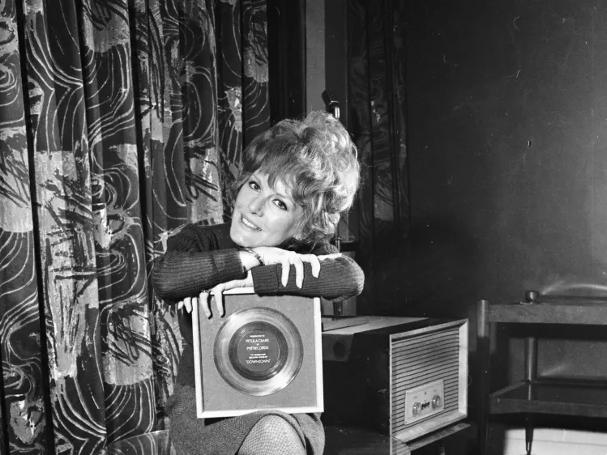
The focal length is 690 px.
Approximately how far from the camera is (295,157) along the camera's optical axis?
1.31 m

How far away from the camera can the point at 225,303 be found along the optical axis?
119 centimetres

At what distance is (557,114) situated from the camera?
2.20 metres

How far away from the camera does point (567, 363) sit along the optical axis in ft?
7.23

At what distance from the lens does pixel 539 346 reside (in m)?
2.25

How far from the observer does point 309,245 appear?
1450 millimetres

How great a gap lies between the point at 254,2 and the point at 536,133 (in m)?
1.05

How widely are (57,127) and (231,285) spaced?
0.72 metres

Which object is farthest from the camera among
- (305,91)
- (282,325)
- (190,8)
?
(305,91)

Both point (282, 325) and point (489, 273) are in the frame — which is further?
point (489, 273)

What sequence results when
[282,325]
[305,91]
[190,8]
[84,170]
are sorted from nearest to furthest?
[282,325] → [84,170] → [190,8] → [305,91]

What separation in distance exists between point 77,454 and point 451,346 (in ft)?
3.83

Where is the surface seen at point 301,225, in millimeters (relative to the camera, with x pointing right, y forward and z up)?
(-3, 1358, 4)

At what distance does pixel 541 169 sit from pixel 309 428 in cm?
138

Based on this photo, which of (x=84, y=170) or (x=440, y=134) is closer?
(x=84, y=170)

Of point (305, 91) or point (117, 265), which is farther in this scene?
point (305, 91)

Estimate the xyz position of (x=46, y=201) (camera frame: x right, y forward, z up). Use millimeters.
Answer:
(-609, 1617, 62)

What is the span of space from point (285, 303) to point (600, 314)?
1117 millimetres

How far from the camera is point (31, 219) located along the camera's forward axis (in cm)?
156

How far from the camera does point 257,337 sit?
119cm

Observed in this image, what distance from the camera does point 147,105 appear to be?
6.37 feet

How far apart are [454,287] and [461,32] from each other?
89cm

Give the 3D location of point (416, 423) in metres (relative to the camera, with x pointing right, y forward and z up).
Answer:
(0.34, 2.04, -0.58)
